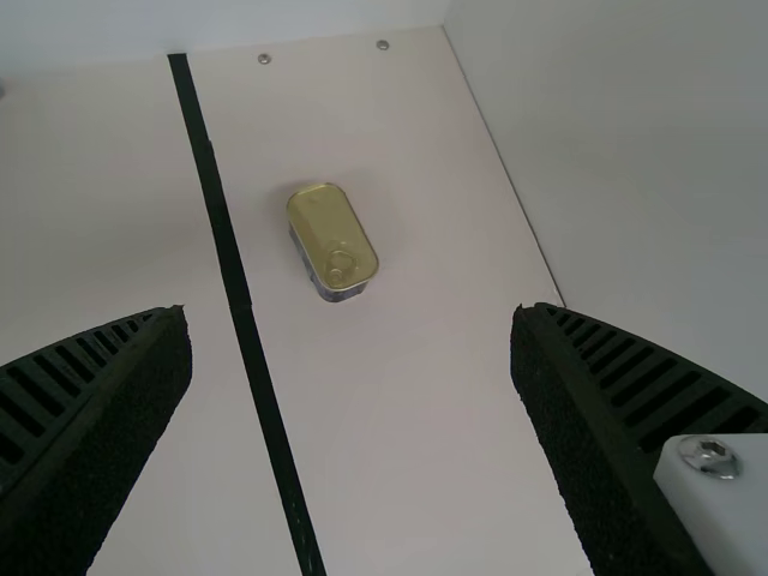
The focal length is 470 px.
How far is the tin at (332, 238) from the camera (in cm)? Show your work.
Physical size ≈ 5.9 cm
Edges: (301, 255), (360, 225)
Size in the image = sqrt((360 - 301)^2 + (255 - 225)^2) = 66 px
Distance = focal length * physical size / size in the image = 470 * 5.9 / 66 = 42.0 cm
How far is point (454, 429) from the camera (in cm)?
42.6
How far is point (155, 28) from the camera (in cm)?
46.2
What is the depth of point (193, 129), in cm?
47.3
